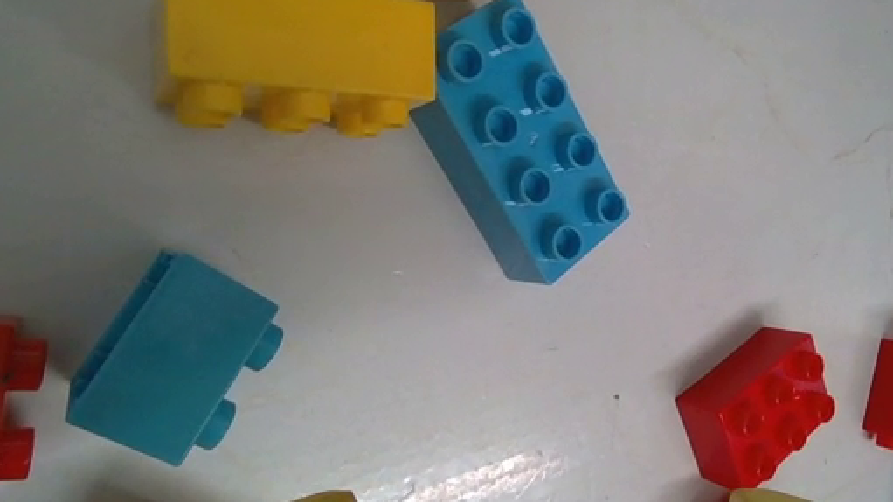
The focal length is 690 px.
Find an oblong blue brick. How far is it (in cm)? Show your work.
Location: (523, 140)
Edge pixels: (451, 27), (573, 265)
Size in pixels = sqrt((573 - 451)**2 + (265 - 27)**2) = 267 px
Real size ~ 6.1 cm
Depth = focal length * real size / size in pixels = 690 * 6.1 / 267 = 15.8 cm
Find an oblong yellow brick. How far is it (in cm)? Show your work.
Location: (296, 70)
Edge pixels: (157, 40), (434, 60)
Size in pixels = sqrt((434 - 157)**2 + (60 - 40)**2) = 278 px
Real size ~ 4.8 cm
Depth = focal length * real size / size in pixels = 690 * 4.8 / 278 = 11.9 cm
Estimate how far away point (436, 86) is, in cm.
14.9
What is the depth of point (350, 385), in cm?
16.2
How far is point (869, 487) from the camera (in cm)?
28.3
